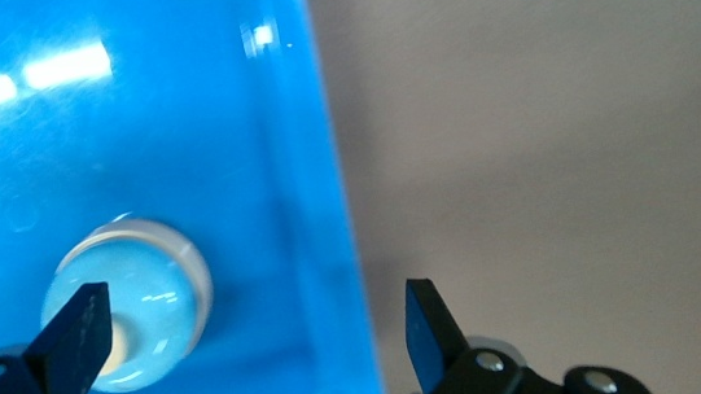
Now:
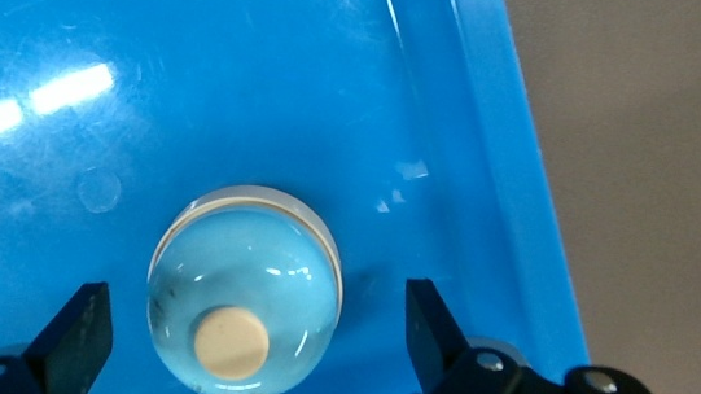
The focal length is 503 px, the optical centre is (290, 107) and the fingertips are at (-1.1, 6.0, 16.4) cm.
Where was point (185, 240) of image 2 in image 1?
[81, 263]
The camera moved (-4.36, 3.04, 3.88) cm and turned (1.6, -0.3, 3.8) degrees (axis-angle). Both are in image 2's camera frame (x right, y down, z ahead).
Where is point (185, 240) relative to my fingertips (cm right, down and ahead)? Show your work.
Same point in image 1: (81, 263)
Lens distortion: small
Without the rotation = (81, 263) rotated by (-1.6, 0.3, -3.8) degrees = (93, 292)
Shift in x = 93 - 185 = -92 px
Pixels from centre = 93 - 290 = -197 px
Depth = (focal length × move right - pixels from centre × move ahead) / shift = (503 × (-4.36) - (-197) × 3.88) / (-92) = (-2193.08 - (-764.36)) / (-92) = -1428.72 / (-92) = 15.5 cm
Right of the camera = (x - centre x) × depth / focal length = (185 - 290) × 15.5 / 503 = -3.2 cm
Down from the camera = (y - centre y) × depth / focal length = (240 - 107) × 15.5 / 503 = 4.1 cm
From the fingertips = (right, down, depth) - fingertips = (-3.2, 4.1, 15.5) - (-1.1, 6.0, 16.4) = (-2.1, -1.9, -0.9) cm
If I closed now, would that point be between the fingertips? no
